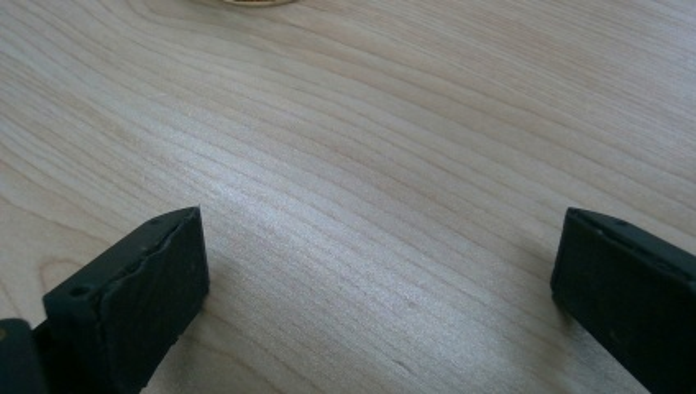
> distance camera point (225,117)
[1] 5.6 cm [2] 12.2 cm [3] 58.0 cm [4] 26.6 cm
2
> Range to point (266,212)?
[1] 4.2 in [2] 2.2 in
1
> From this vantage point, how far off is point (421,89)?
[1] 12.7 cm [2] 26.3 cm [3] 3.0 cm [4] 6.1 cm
1
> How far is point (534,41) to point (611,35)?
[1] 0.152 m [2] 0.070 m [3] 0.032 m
3
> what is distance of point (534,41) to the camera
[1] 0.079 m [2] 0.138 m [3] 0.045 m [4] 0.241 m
2
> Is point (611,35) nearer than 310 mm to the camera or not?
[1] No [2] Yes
2
